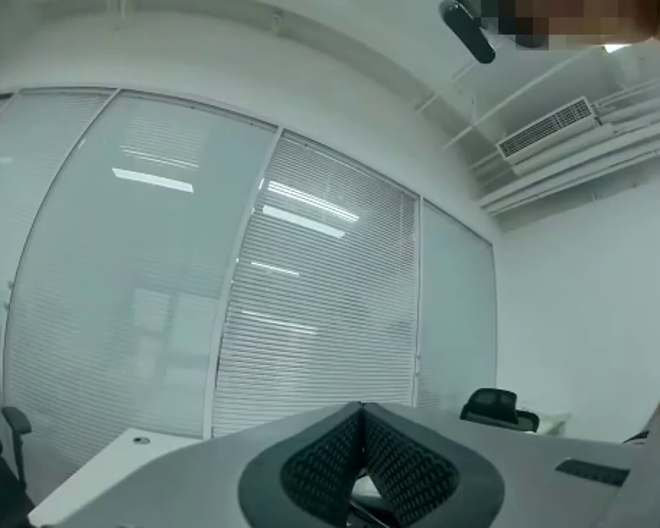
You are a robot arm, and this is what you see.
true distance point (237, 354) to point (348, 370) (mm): 505
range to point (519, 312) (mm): 1425
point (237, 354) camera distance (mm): 804
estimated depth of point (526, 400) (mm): 1085
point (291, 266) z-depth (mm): 996
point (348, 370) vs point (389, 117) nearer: point (348, 370)
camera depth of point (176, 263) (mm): 815
